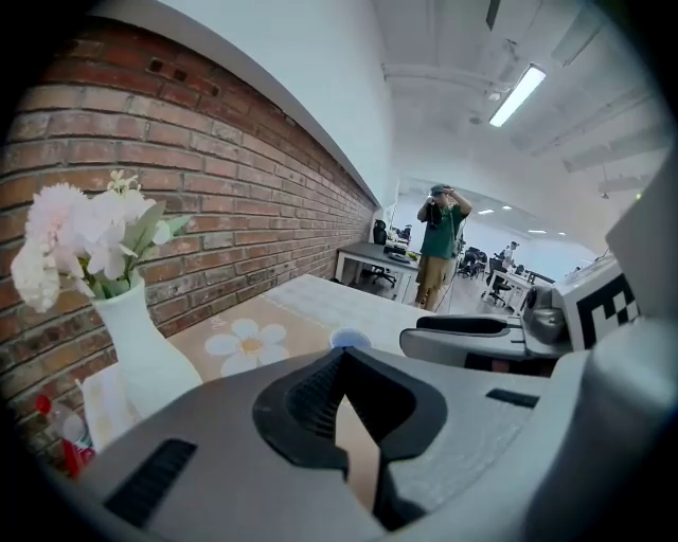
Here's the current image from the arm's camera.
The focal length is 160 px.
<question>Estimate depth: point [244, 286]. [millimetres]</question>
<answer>608 mm from the camera.</answer>
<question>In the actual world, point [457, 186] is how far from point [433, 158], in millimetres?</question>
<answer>Around 688 mm.</answer>
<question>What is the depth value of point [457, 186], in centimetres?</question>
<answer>It's about 241.9 cm away.</answer>
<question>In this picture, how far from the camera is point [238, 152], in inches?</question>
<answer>The camera is 16.3 in from point [238, 152].</answer>
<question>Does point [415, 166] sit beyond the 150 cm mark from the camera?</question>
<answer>yes</answer>
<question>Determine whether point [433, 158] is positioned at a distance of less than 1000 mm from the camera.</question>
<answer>no</answer>
